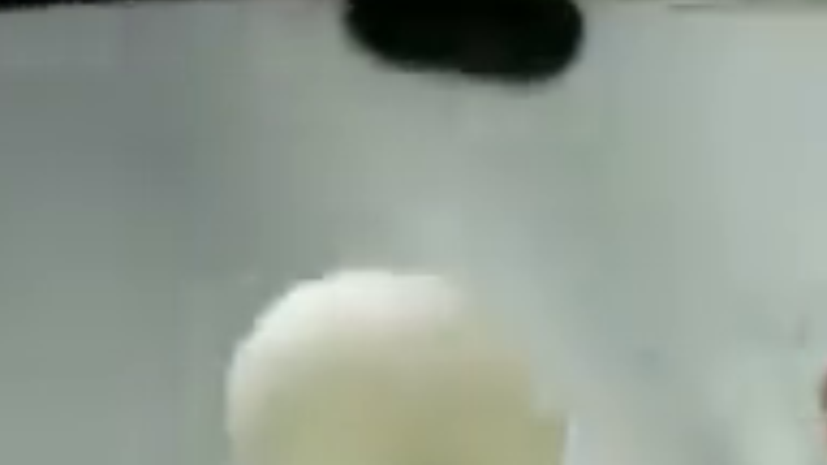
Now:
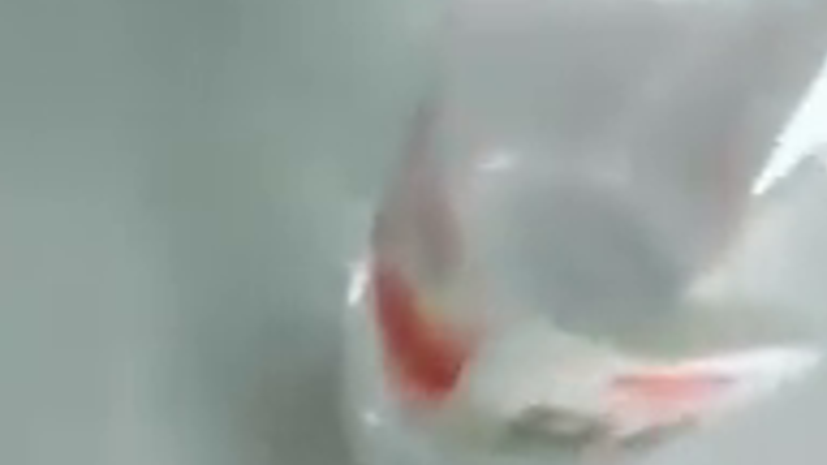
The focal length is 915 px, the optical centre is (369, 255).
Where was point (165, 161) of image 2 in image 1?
[595, 372]
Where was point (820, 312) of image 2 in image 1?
out of view
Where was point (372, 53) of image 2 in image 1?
[724, 293]
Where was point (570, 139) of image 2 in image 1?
out of view
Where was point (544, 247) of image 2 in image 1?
out of view
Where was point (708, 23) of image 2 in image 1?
out of view
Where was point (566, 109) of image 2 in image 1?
out of view
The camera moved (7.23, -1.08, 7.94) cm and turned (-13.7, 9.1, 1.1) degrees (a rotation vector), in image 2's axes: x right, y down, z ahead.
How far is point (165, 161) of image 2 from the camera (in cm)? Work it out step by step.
Match in image 1: (595, 372)
Lens distortion: small
With the camera's turn undone = (595, 372) rotated by (13.7, -9.1, -1.1) degrees = (445, 149)
Shift in x = 445 - 165 = 280 px
Pixels from centre = 445 - 369 = 76 px
Depth = (focal length × move right - pixels from centre × move ahead) / shift = (915 × 7.23 - 76 × 7.94) / 280 = (6615.45 - 603.44) / 280 = 6012.01 / 280 = 21.5 cm
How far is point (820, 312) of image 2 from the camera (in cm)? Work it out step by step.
Match in image 1: out of view, so can't triangulate
Depth ≈ 8.1 cm
